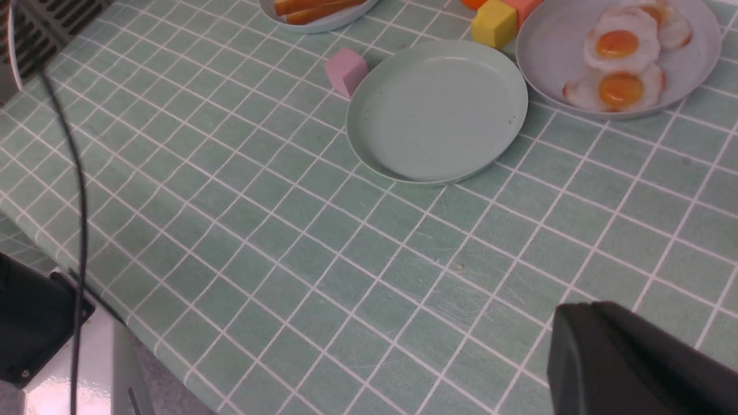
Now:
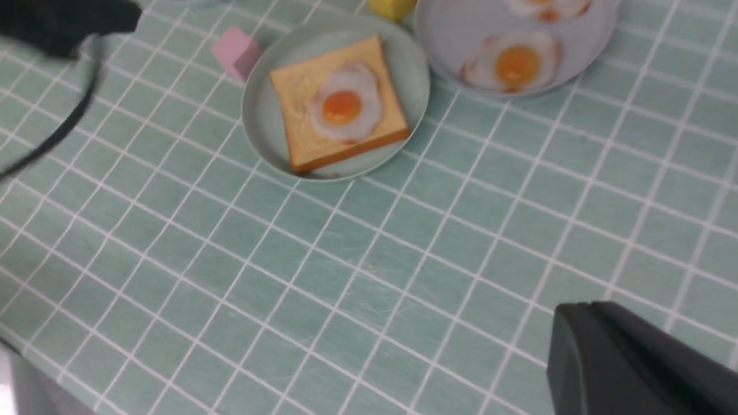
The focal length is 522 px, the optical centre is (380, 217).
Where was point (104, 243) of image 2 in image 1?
[209, 228]
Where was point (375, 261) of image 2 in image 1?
[464, 263]
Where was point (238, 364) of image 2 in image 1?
[324, 349]
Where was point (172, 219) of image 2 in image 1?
[273, 211]
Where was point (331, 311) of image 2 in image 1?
[417, 307]
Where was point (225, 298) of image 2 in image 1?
[315, 286]
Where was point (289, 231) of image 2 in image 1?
[380, 229]
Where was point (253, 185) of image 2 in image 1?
[350, 185]
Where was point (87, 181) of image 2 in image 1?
[200, 174]
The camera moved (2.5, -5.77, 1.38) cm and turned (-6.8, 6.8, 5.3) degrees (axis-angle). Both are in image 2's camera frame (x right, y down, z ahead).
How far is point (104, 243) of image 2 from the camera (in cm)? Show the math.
Match in image 1: (209, 228)
Lens distortion: small
With the camera's turn undone = (209, 228) rotated by (6.8, -6.8, -5.3) degrees = (136, 185)
Shift in y = 185 - 243 = -58 px
Pixels from centre = 185 - 217 = -32 px
Depth = (focal length * move down - pixels from centre * move ahead) / shift = (522 * (-5.77) - (-32) * 1.38) / (-58) = (-3011.94 - (-44.16)) / (-58) = -2967.78 / (-58) = 51.2 cm
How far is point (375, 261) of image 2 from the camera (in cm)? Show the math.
Match in image 1: (464, 263)
Lens distortion: small
With the camera's turn undone = (464, 263) rotated by (6.8, -6.8, -5.3) degrees = (402, 196)
Shift in y = 196 - 261 = -65 px
Pixels from centre = 196 - 217 = -21 px
Depth = (focal length * move down - pixels from centre * move ahead) / shift = (522 * (-5.77) - (-21) * 1.38) / (-65) = (-3011.94 - (-28.98)) / (-65) = -2982.96 / (-65) = 45.9 cm
